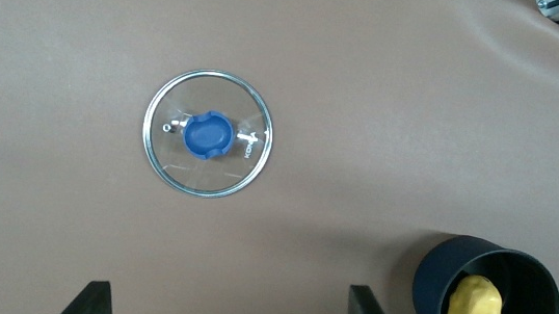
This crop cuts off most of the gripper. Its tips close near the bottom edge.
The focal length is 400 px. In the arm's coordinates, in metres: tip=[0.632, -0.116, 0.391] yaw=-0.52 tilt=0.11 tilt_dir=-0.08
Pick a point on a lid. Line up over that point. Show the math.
Lid: at (231, 175)
Where the gripper would land: (220, 189)
Gap right in the picture: about 0.015 m
Gap up in the picture: about 0.019 m
Picture right, in the arm's axes = (cos(yaw), sin(yaw)) = (cos(-0.52), sin(-0.52)) = (0.868, -0.497)
Picture up, in the arm's axes = (-sin(yaw), cos(yaw)) = (0.497, 0.868)
Move = gap right * picture right + gap up * picture up = 0.015 * (0.868, -0.497) + 0.019 * (0.497, 0.868) = (0.022, 0.009) m
Goal = tip + move = (0.632, -0.116) + (0.022, 0.009) = (0.654, -0.107) m
Length of the move = sqrt(0.022^2 + 0.009^2) = 0.024 m
Lined up before moving (within 0.02 m)? 0.024 >= 0.02, so no
